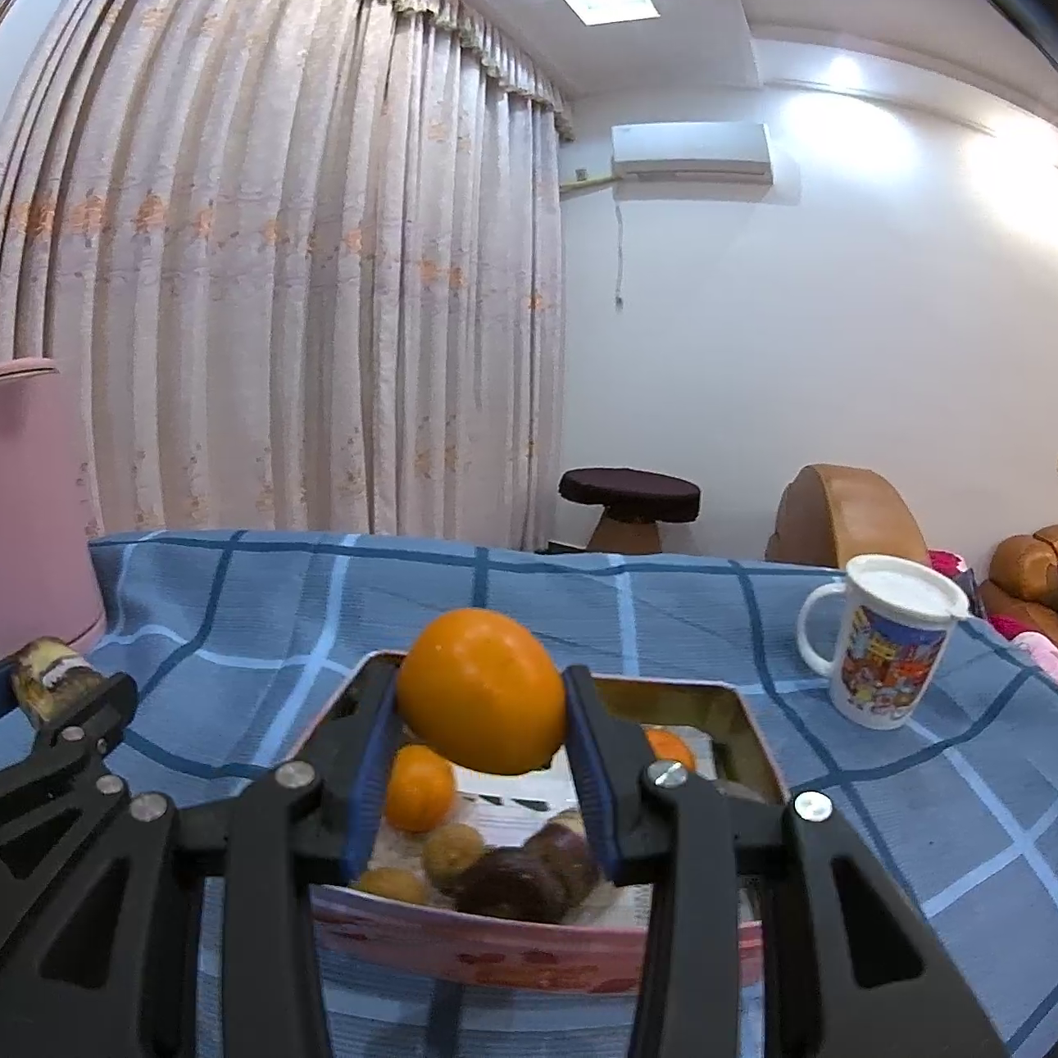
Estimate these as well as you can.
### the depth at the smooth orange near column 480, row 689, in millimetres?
The camera is 100 millimetres from the smooth orange near column 480, row 689.

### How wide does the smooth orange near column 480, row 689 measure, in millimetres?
I'd say 39 millimetres.

